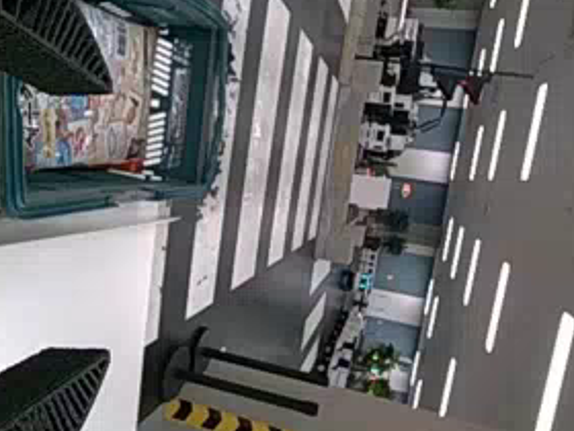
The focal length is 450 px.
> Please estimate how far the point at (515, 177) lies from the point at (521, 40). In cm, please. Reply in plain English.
In the real scene, the point at (515, 177) and the point at (521, 40) are separated by 267cm, point to point.
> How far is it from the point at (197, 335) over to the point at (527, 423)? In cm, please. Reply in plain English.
The distance from the point at (197, 335) to the point at (527, 423) is 344cm.
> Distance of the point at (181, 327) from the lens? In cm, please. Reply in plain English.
The distance between the lens and the point at (181, 327) is 267cm.
